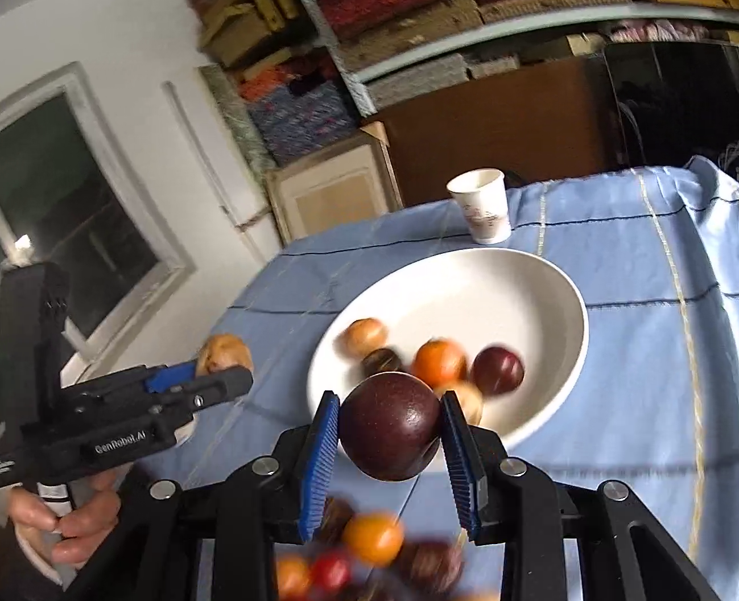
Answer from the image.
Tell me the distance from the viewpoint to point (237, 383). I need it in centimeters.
19.3 cm
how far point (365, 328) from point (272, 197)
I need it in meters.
1.457 m
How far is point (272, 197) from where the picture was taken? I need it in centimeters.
161.7 cm
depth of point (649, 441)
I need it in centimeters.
16.8 cm
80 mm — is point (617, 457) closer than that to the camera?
No
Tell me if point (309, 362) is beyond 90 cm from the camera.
No
